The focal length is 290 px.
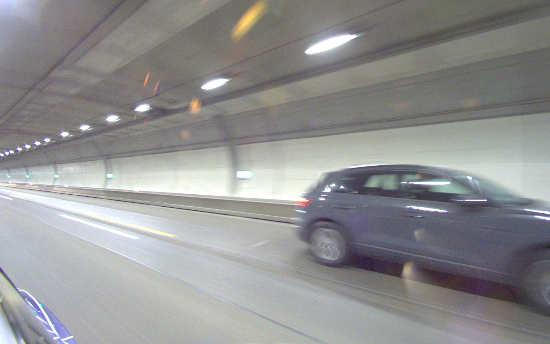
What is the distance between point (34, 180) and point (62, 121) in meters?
41.8

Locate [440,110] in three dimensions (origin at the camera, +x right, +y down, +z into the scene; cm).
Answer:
(574, -199, 968)

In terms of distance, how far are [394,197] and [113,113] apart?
17175 millimetres

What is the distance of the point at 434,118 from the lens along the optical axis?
9.87 metres

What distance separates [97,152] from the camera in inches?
1182

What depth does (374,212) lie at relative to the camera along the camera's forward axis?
13.1 ft

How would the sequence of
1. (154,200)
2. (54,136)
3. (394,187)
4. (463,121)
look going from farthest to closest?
1. (54,136)
2. (154,200)
3. (463,121)
4. (394,187)

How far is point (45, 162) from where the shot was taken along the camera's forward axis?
146ft

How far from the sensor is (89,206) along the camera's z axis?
14167mm

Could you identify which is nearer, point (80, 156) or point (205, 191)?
point (205, 191)

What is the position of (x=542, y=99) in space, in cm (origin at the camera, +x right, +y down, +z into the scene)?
(759, -195, 799)

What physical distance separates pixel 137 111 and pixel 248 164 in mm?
6960

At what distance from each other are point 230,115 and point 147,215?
23.2 feet

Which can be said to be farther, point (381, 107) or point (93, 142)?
point (93, 142)

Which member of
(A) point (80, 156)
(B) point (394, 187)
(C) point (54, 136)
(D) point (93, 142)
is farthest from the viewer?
(A) point (80, 156)

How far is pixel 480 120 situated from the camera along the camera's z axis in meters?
9.10

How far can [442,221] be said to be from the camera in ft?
11.3

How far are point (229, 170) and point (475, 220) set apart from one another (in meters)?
14.8

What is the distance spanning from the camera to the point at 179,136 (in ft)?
64.1

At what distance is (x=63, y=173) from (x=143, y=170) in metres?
23.8

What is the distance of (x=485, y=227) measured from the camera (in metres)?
3.47

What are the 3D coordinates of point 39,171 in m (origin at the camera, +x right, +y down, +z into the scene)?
(-39.30, 0.07, 48.67)
